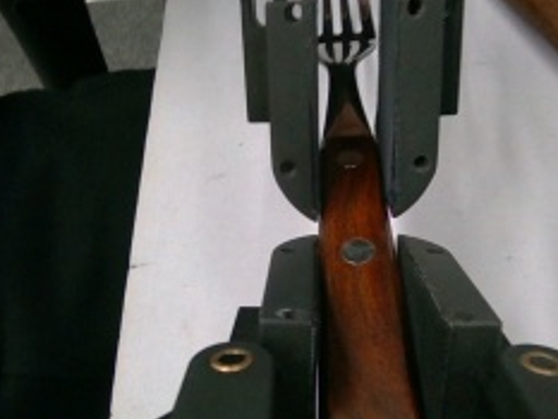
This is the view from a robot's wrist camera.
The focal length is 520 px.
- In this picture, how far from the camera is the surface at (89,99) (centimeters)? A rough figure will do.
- 30 cm
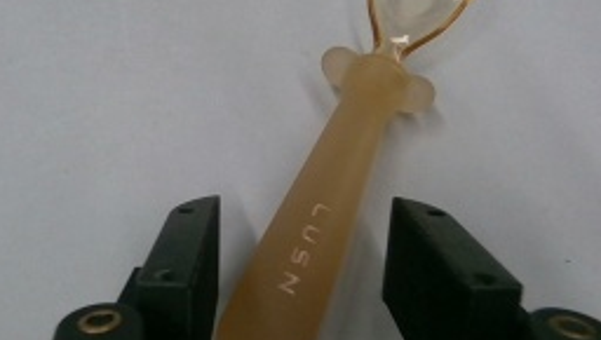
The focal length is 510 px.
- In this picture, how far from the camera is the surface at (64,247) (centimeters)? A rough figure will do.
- 11 cm
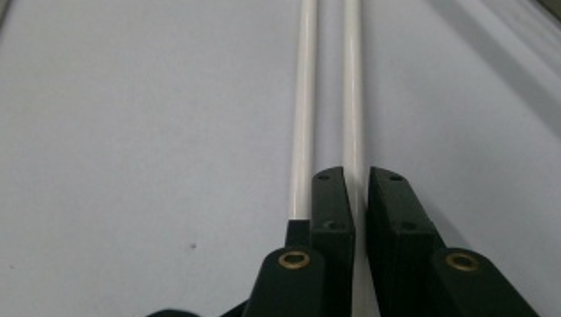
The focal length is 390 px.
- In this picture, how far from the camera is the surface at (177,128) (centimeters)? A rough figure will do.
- 13 cm
